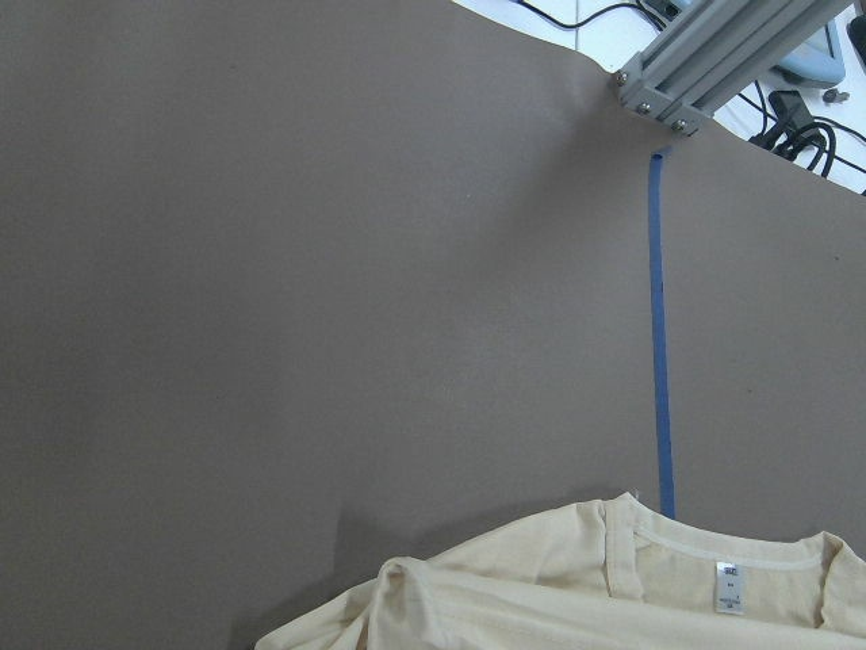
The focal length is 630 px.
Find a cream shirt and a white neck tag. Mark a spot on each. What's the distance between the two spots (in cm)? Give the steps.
Cream shirt: pixel (593, 574), depth ≈ 31.2 cm
White neck tag: pixel (728, 574), depth ≈ 34.6 cm
Gap in the image plane ≈ 8.4 cm
Depth gap = 34.6 - 31.2 = 3.4 cm
Distance = √(gap in the image plane² + depth gap²) = √(8.4² + 3.4²) = 9.1 cm
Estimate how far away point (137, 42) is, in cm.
30.9
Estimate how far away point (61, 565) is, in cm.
22.8
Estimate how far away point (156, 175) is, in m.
0.292
